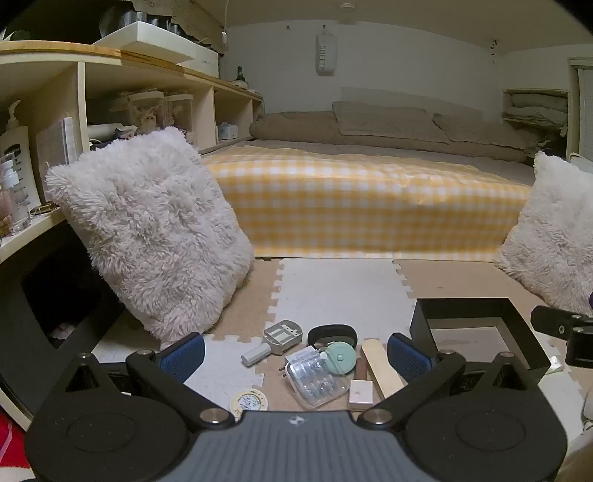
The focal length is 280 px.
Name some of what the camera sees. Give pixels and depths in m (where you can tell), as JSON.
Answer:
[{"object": "tape roll", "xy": [249, 402], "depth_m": 0.325}, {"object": "yellow checked cover", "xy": [367, 200], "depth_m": 0.584}, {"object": "grey handled gadget", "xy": [276, 337], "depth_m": 0.439}, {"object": "white block", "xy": [360, 393], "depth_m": 0.327}, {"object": "black oval case", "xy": [333, 335], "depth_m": 0.422}, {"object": "wooden stick", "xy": [382, 367]}]

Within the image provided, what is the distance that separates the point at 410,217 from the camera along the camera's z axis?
23.73 inches

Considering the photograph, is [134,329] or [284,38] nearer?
[134,329]

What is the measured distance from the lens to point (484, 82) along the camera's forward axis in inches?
55.88

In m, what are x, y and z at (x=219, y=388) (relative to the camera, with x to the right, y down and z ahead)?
(-0.109, 0.170, 0.364)

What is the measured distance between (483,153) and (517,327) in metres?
1.646

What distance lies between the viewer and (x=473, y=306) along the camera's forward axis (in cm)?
41.6

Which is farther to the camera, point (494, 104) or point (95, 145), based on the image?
point (494, 104)

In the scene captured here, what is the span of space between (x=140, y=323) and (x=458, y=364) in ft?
1.776

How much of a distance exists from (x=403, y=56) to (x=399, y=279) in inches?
73.88

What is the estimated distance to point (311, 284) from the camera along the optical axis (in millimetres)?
599

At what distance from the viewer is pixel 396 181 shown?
57.0cm

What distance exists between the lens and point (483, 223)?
592 mm

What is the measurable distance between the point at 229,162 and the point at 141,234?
1.092 feet

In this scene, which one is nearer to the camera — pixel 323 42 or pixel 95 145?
pixel 95 145

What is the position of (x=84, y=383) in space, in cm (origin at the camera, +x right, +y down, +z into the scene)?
(-7.6, 4.1, 7.2)

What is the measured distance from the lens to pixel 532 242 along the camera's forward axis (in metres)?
0.500

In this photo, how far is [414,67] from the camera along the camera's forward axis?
1.486 metres
